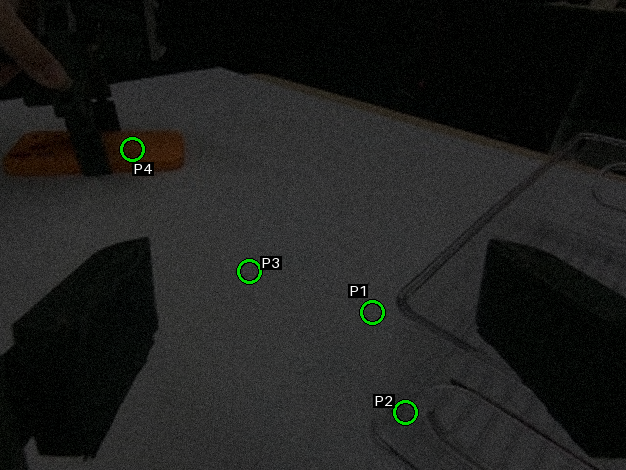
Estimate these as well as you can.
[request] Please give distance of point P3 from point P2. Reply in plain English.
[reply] Roughly 0.133m.
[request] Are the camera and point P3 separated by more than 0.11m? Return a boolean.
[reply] true
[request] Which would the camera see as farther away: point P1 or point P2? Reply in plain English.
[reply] The farther one is point P1.
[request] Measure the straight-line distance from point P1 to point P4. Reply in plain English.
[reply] Best guess: 0.270m.
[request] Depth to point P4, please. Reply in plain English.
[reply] Maybe 0.379m.
